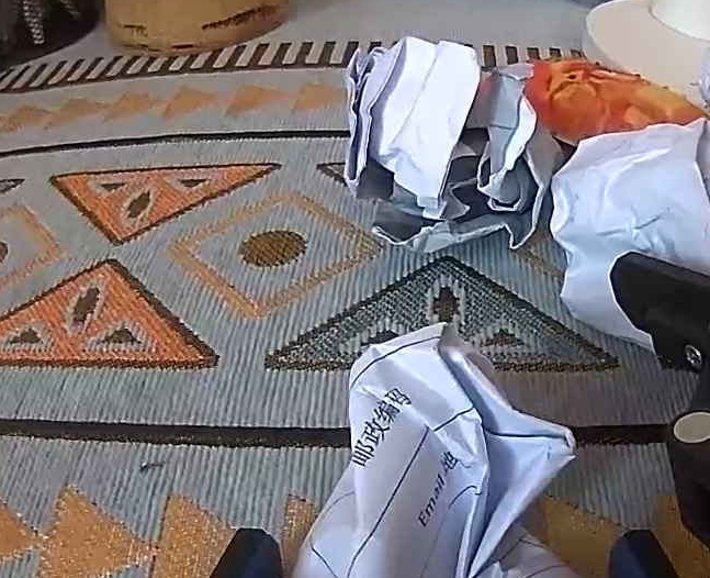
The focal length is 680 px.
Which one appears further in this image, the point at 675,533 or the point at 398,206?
the point at 398,206

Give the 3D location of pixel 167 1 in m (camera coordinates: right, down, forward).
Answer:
(-0.088, -0.132, 0.283)

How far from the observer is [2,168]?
0.787ft

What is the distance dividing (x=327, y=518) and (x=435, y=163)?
9.0 cm

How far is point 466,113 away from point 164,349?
3.72 inches

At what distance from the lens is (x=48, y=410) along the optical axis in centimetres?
15.5

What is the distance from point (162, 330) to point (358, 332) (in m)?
0.052

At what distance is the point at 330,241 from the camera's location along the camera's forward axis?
0.648 feet

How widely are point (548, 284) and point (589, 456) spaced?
2.23 inches

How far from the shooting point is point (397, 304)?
7.00 inches

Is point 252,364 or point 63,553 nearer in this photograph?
point 63,553

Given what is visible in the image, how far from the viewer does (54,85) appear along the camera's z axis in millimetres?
292

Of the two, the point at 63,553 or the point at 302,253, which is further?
the point at 302,253

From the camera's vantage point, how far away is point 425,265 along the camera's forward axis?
0.618 ft

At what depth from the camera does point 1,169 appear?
240mm

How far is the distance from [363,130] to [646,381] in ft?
0.315

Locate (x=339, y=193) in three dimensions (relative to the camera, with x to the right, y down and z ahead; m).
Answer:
(-0.005, -0.030, 0.214)

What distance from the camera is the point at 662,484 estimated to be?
13.5 centimetres

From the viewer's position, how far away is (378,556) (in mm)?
95

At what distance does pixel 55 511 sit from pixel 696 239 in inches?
6.17

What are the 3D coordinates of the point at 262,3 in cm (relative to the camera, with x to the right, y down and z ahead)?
(-4.7, -13.7, 30.4)

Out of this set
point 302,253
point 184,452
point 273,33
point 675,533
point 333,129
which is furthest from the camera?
point 273,33

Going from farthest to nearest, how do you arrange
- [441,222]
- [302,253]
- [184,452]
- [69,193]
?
[69,193]
[302,253]
[441,222]
[184,452]
